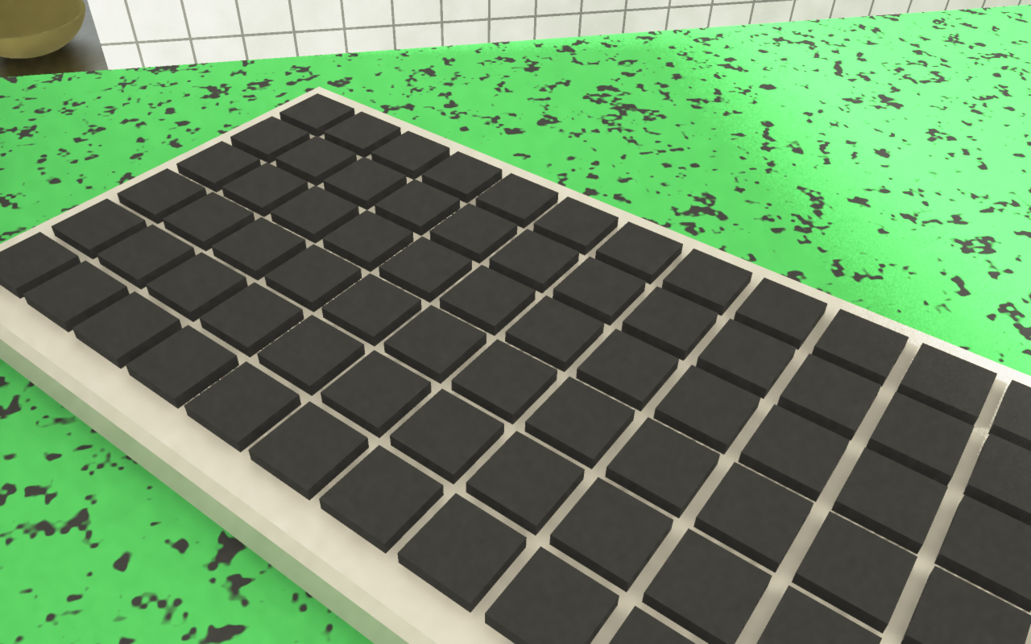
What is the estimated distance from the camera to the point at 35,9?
1015 mm

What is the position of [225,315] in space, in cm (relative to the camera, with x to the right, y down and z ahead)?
(-6.5, -0.2, 19.4)

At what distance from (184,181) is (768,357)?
15.8 cm

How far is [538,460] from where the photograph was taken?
0.165 m

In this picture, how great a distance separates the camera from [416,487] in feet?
0.525

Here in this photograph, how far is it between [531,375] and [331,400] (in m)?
0.042

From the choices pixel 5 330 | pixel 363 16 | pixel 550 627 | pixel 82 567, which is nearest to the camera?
pixel 550 627

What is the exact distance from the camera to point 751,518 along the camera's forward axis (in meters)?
0.157

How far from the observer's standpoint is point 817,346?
0.191 m

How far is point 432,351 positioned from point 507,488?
0.131 feet

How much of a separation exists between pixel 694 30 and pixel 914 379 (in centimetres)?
22.1

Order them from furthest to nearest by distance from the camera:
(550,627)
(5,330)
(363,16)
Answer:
1. (363,16)
2. (5,330)
3. (550,627)

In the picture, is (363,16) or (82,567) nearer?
(82,567)

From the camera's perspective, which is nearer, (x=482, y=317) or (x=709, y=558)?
(x=709, y=558)

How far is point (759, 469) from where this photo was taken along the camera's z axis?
0.550ft

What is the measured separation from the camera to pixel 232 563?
0.166 metres

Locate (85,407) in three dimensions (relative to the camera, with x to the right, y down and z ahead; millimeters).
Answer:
(-90, 18, 182)

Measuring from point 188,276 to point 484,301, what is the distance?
7.0 cm

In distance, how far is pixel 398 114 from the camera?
30.0cm

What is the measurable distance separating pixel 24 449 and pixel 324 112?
130 millimetres

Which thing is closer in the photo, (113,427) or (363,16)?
(113,427)

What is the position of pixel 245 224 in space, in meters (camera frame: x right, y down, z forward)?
(-0.070, -0.025, 0.224)

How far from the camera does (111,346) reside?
186 mm
